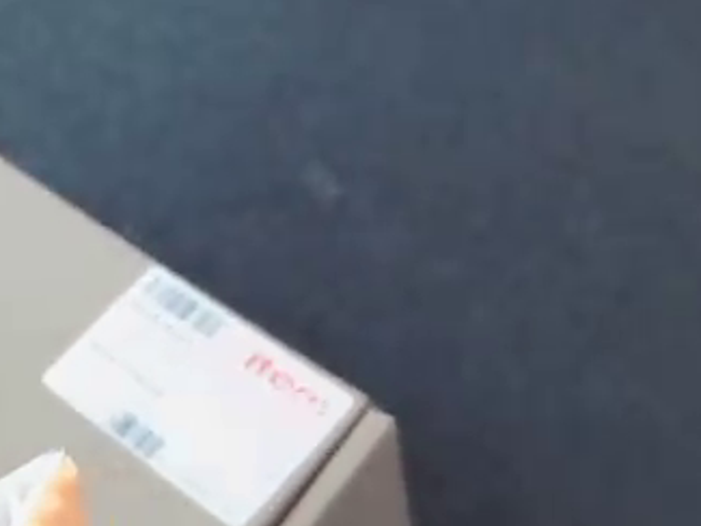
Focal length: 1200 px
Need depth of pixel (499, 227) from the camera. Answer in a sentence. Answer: The camera sees pixel (499, 227) at a depth of 0.415 meters.
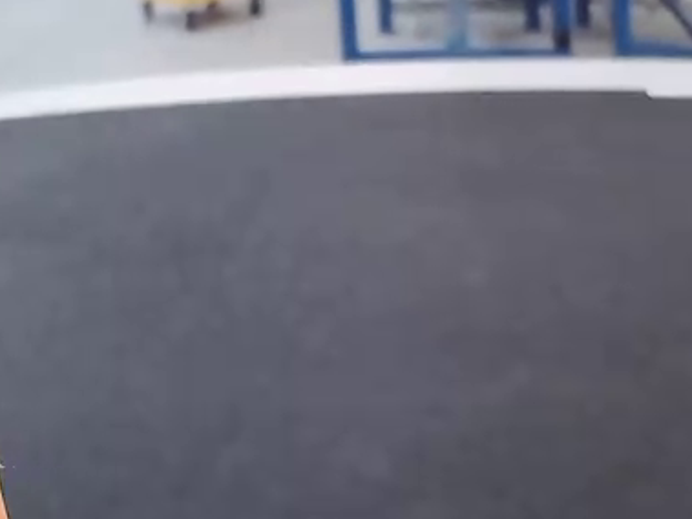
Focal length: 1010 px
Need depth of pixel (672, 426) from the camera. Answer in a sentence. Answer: The camera sees pixel (672, 426) at a depth of 0.445 meters.
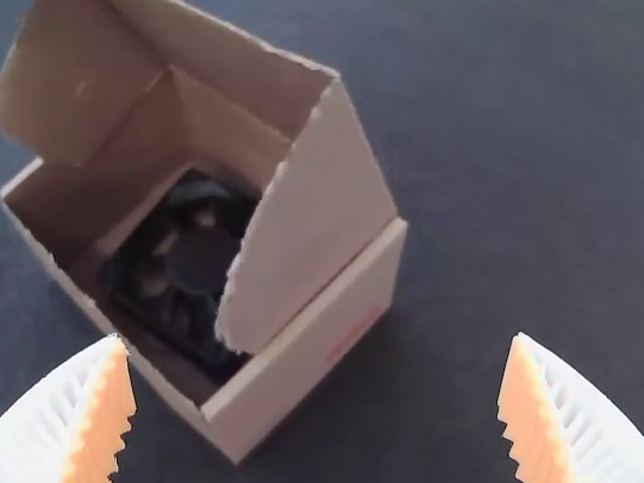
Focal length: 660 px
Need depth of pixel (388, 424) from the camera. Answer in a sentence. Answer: The camera sees pixel (388, 424) at a depth of 0.335 meters.
